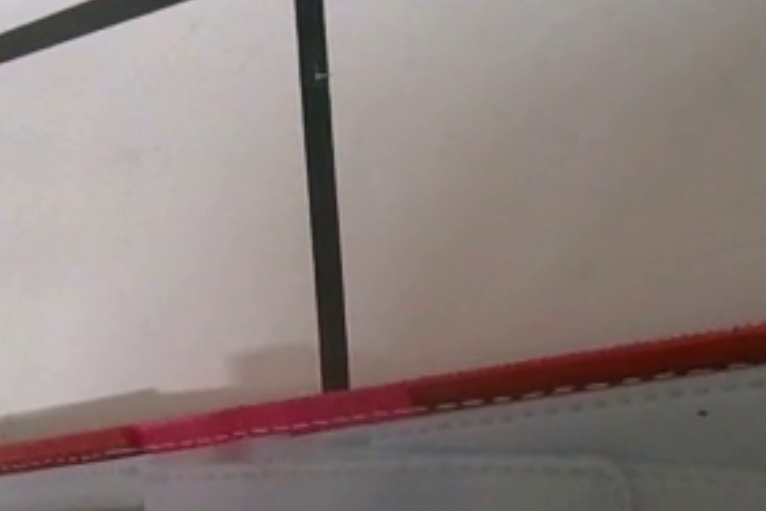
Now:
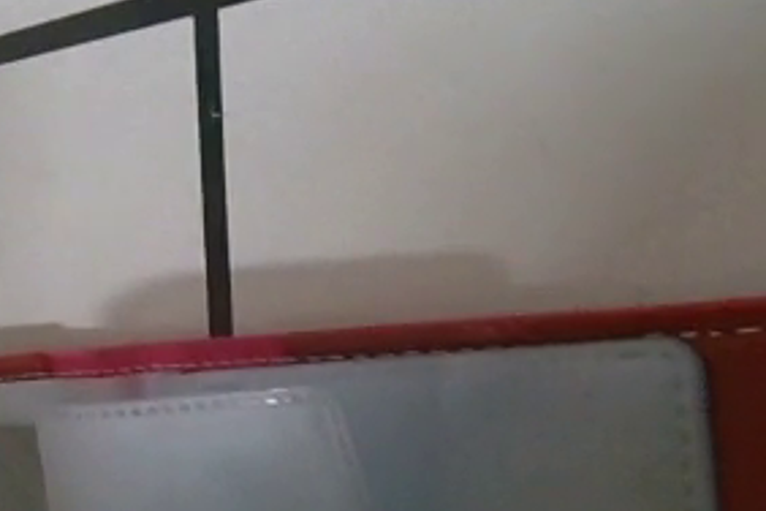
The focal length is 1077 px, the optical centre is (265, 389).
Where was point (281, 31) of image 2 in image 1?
out of view
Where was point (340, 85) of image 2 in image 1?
[469, 34]
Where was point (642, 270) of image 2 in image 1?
out of view
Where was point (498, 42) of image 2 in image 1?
out of view
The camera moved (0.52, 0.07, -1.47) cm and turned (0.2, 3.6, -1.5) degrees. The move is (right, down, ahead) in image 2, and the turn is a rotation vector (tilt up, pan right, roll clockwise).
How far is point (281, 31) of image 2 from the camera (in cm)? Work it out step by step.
Same point in image 1: out of view, so can't triangulate
Depth ≈ 11.6 cm
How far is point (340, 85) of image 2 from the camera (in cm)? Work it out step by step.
Same point in image 1: (469, 34)
Lens distortion: small
Corrected for the turn = (469, 34) rotated by (-0.2, -3.6, 1.5) degrees = (408, 46)
Disparity in x = 408 − 340 = 68 px
Pixels from centre = 408 − 265 = 143 px
Depth = (focal length × move right − pixels from centre × move ahead) / disparity = (1077 × 0.52 − 143 × (-1.47)) / 68 = (560.04 − (-210.21)) / 68 = 770.25 / 68 = 11.3 cm
